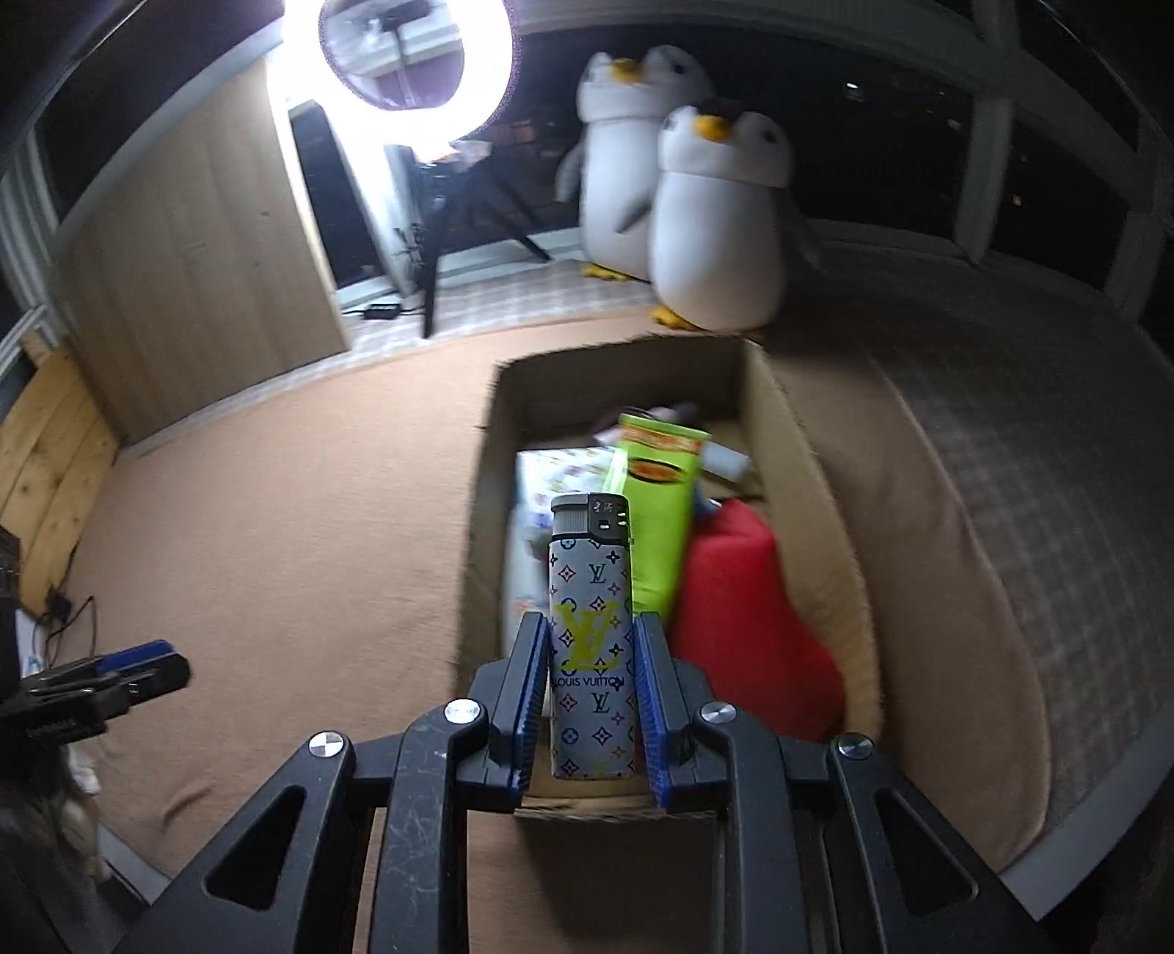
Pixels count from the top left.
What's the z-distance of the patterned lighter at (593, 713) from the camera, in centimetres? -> About 10.8 cm from the camera.
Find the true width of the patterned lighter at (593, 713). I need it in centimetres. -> Just about 2.1 cm.
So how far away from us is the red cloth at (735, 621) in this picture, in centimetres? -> Roughly 17.5 cm from the viewpoint.
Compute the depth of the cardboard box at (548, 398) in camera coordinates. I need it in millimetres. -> Approximately 309 mm.
